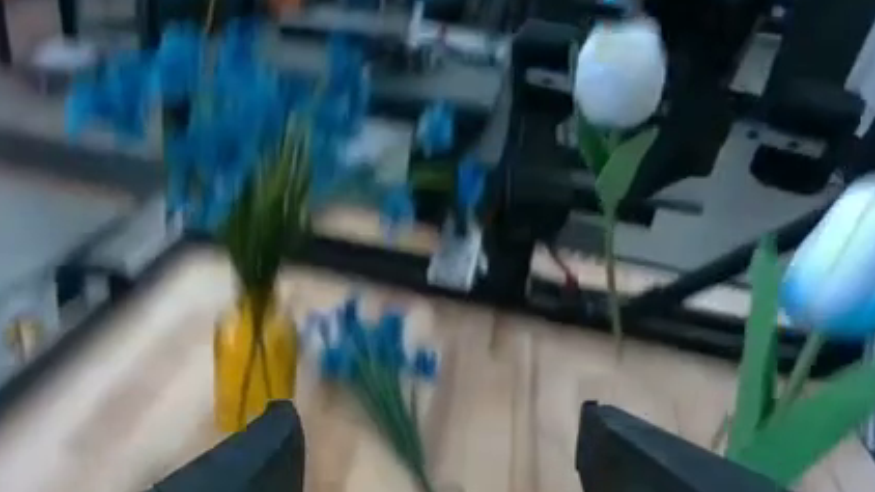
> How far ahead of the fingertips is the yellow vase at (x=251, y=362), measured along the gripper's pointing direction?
Projected onto the approach axis, the distance from the fingertips to the yellow vase at (x=251, y=362) comes to 36 cm.
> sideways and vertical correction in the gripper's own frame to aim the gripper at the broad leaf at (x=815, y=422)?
The alignment correction needed for the broad leaf at (x=815, y=422) in the tool frame is 12 cm to the right and 4 cm down.
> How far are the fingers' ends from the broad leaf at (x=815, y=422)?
From the end effector fingertips to the broad leaf at (x=815, y=422) it is 15 cm.
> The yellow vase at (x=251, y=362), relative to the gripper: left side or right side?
Aligning the TCP with the yellow vase at (x=251, y=362) requires a shift to the left.
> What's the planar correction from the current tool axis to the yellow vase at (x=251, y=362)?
Aligning the claw with the yellow vase at (x=251, y=362) in the gripper's own frame takes 11 cm to the left and 15 cm down.
